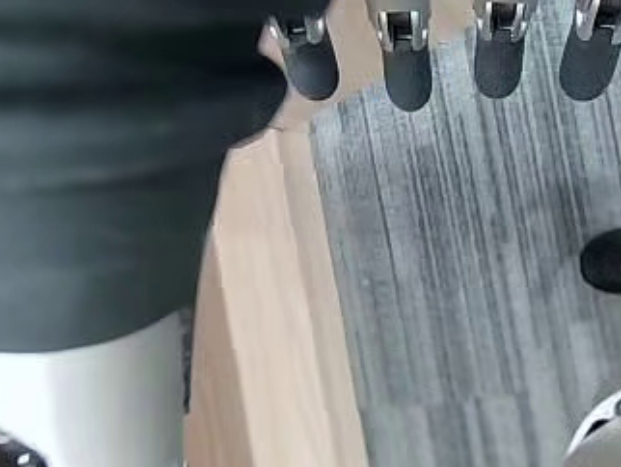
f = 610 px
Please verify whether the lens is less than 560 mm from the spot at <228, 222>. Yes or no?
no
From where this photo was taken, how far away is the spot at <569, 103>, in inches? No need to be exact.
23 in
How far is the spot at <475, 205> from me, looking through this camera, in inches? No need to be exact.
25 in
